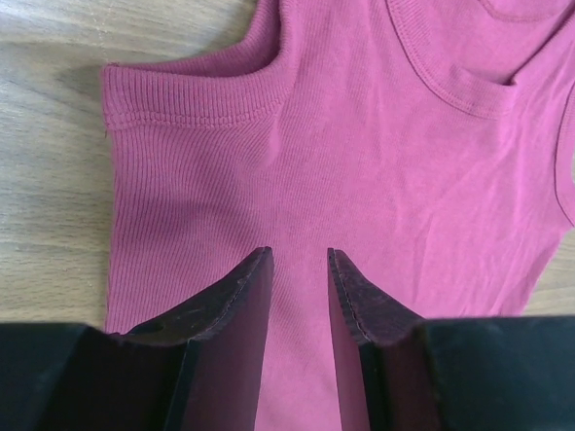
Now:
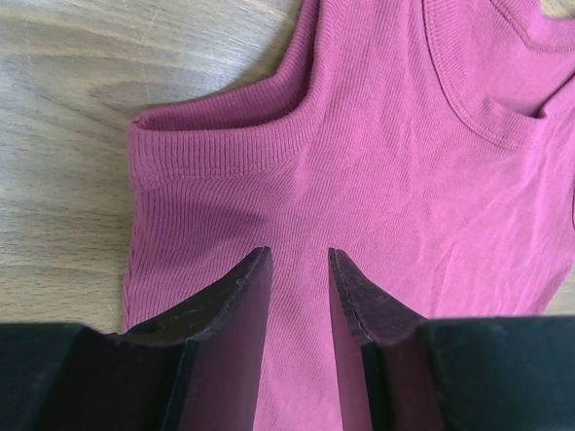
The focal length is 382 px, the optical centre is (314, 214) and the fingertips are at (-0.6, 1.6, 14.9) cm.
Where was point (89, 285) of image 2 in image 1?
[67, 262]
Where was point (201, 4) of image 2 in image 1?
out of view
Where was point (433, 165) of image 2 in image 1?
[404, 134]
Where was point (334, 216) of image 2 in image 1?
[306, 181]
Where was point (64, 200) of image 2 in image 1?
[38, 180]
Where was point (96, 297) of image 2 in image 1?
[76, 273]
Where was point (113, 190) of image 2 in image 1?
[84, 169]
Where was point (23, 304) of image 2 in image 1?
[6, 279]
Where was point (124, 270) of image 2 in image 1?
[102, 245]
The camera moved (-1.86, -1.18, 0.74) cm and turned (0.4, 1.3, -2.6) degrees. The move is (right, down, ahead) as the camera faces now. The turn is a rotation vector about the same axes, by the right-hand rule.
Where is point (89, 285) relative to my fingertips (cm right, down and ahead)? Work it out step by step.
Same point in image 1: (67, 262)
Lens distortion: small
Corrected for the turn = (67, 262) rotated by (-0.4, -1.3, 2.6) degrees = (52, 254)
Shift in x = 52 − 89 = -37 px
Pixels from centre = 52 − 314 = -262 px
Depth = (focal length × move right − pixels from centre × move ahead) ÷ shift = (382 × (-1.86) − (-262) × 0.74) ÷ (-37) = (-710.52 − (-193.88)) ÷ (-37) = -516.64 ÷ (-37) = 14.0 cm
Right of the camera = (x − centre x) × depth ÷ focal length = (89 − 314) × 14.0 ÷ 382 = -8.2 cm
Down from the camera = (y − centre y) × depth ÷ focal length = (285 − 214) × 14.0 ÷ 382 = 2.6 cm
Offset = (right, down, depth) − fingertips = (-8.2, 2.6, 14.0) − (-0.6, 1.6, 14.9) = (-7.6, 1.0, -0.9) cm
Is that point where the fingertips would close? no
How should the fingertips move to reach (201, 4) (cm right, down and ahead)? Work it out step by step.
Same point in image 1: out of view, so can't triangulate
Depth by eye ≈ 13.0 cm
Right of the camera = (x − centre x) × depth ÷ focal length = (201 − 314) × 13.0 ÷ 382 = -3.8 cm
Down from the camera = (y − centre y) × depth ÷ focal length = (4 − 214) × 13.0 ÷ 382 = -7.1 cm
Offset = (right, down, depth) − fingertips = (-3.8, -7.1, 13.0) − (-0.6, 1.6, 14.9) = (-3.2, -8.7, -1.9) cm
Is that point where the fingertips would close? no
